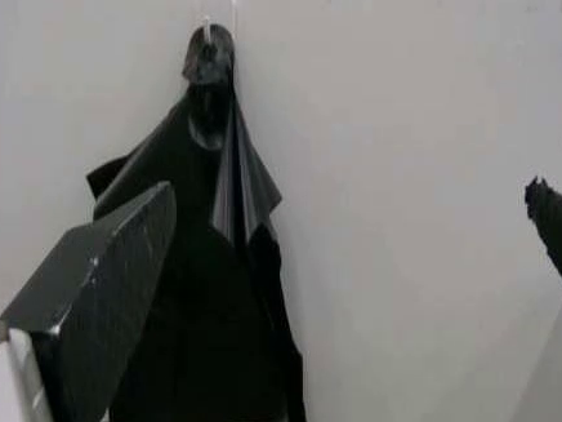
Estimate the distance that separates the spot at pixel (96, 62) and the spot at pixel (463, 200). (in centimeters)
49.9 centimeters
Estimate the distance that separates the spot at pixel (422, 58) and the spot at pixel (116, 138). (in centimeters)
40.7 centimeters
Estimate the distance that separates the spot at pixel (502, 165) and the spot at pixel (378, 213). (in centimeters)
16.3 centimeters
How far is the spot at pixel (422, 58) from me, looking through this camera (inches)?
20.0 inches
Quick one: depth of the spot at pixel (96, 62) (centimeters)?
56.1 centimeters
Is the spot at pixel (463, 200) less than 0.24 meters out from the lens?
No
